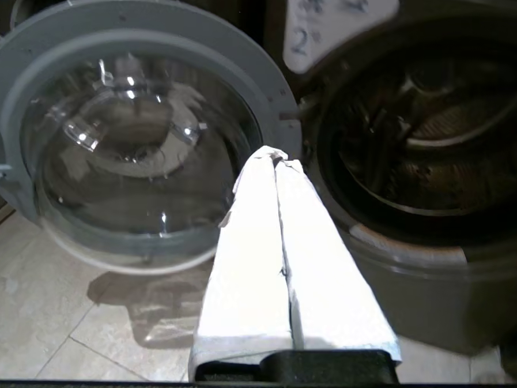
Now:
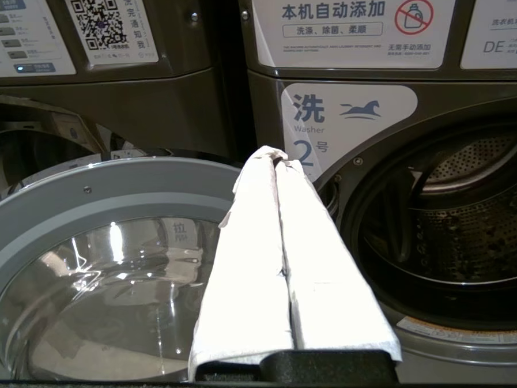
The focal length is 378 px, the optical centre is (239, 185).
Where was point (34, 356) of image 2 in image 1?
[52, 157]
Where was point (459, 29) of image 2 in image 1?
out of view
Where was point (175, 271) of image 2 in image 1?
[176, 110]
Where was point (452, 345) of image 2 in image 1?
[390, 256]
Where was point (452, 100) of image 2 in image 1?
[424, 6]
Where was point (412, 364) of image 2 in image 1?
hidden
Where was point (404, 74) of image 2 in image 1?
out of view
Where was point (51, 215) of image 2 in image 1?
[89, 33]
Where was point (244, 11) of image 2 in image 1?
out of view
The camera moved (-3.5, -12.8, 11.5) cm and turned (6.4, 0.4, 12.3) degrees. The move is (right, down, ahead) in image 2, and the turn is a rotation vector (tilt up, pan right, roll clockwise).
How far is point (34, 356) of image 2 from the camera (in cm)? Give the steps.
In image 1: (52, 157)
Lens distortion: small
With the camera's turn undone = (52, 157) rotated by (-6.4, -0.4, -12.3) degrees = (51, 240)
Shift in y = 240 - 356 = -116 px
Pixels from centre = 240 - 185 = 55 px
Depth = (focal length * move down - pixels from centre * move ahead) / shift = (378 * (-12.8) - 55 * 11.5) / (-116) = (-4838.4 - 632.5) / (-116) = -5470.9 / (-116) = 47.2 cm
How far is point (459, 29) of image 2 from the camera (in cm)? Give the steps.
In image 1: out of view, so can't triangulate
Estimated depth ≈ 34.4 cm
